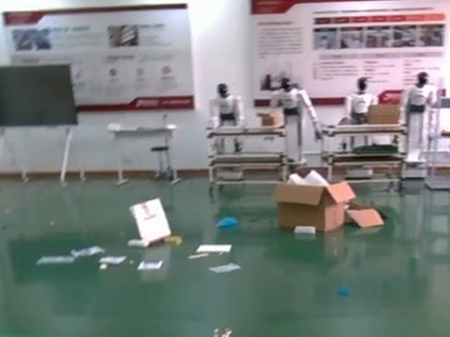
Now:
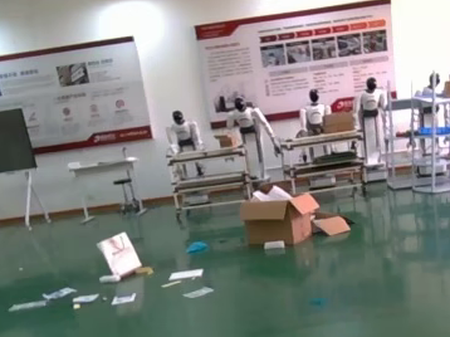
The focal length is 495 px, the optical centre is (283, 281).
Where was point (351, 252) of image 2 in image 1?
[379, 246]
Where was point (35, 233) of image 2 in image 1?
[69, 189]
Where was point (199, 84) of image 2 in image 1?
[247, 60]
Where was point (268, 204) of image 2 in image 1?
[304, 188]
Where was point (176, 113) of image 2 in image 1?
[221, 86]
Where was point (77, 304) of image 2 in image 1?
[104, 265]
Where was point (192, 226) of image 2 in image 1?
[223, 202]
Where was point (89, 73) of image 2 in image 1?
[140, 36]
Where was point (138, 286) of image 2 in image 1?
[165, 254]
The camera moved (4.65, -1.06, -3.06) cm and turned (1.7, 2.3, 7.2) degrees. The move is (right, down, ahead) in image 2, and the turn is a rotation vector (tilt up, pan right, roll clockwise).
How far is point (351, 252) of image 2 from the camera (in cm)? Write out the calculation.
Match in image 1: (379, 246)
Lens distortion: small
With the camera's turn undone = (379, 246) rotated by (-1.7, -2.3, -7.2) degrees = (354, 250)
Shift in x = 354 - 351 = 3 px, too small to triangulate
Estimated depth ≈ 416.3 cm
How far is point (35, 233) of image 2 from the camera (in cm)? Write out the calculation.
Match in image 1: (69, 189)
Lens distortion: small
With the camera's turn undone = (69, 189) rotated by (-1.7, -2.3, -7.2) degrees = (37, 232)
Shift in x = 37 - 35 = 2 px, too small to triangulate
Estimated depth ≈ 644.0 cm
